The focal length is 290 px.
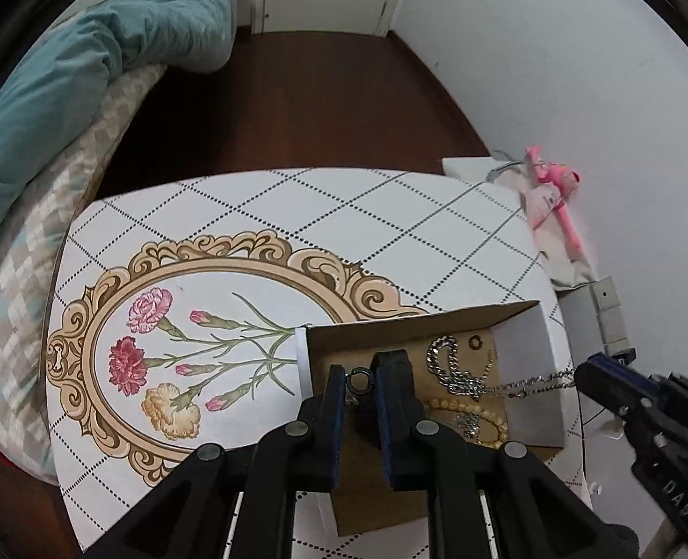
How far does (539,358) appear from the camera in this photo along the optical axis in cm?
17.6

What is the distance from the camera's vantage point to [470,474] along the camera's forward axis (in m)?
0.06

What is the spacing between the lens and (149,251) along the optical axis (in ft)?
0.72

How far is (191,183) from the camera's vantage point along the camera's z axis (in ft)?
0.82

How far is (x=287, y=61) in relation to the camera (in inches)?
44.71

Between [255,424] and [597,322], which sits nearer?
[255,424]

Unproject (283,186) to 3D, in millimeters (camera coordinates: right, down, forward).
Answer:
(-59, -90, 264)

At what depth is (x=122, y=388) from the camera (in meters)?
0.17

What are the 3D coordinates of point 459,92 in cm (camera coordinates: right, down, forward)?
(49.4, -84.2, 100.7)

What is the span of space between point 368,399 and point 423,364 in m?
0.06

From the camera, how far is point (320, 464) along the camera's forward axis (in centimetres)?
6.8

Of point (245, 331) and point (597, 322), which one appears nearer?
point (245, 331)

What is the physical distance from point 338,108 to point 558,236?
2.987 ft

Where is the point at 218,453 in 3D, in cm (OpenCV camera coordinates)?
(-3.7, 5.0, 6.6)

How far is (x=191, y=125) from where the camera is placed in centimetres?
86.9

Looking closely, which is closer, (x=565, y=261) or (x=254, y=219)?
(x=254, y=219)

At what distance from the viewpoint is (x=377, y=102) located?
1058 mm

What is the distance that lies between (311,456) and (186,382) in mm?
160

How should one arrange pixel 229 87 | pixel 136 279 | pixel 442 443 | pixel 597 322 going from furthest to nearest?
pixel 229 87 > pixel 597 322 > pixel 136 279 > pixel 442 443

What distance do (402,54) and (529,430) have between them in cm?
194.1

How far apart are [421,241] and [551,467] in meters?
0.28

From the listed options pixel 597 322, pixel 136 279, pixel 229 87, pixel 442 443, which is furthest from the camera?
pixel 229 87

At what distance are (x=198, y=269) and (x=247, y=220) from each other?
62 mm
